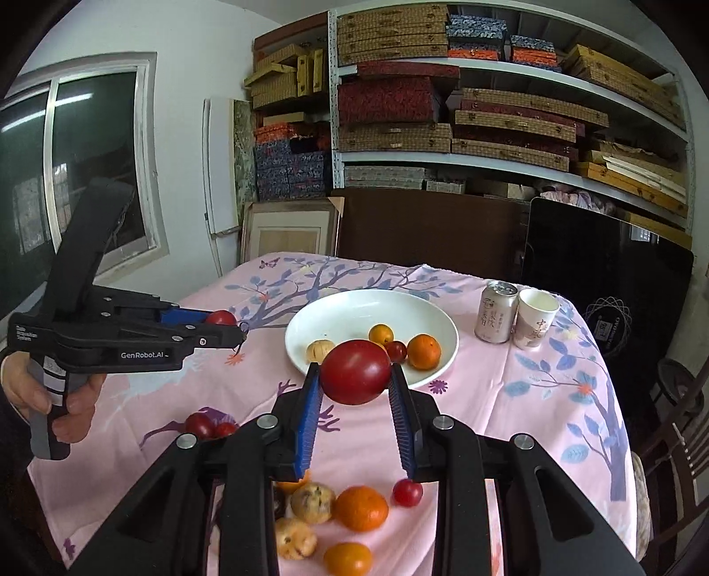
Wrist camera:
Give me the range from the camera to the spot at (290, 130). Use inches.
54.2 in
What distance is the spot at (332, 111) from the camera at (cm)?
109.6 cm
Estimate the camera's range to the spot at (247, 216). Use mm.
1490 mm
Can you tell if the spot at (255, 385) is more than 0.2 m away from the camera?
yes
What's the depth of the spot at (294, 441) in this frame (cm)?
7.1 cm
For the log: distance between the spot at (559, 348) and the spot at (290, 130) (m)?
1.677 m
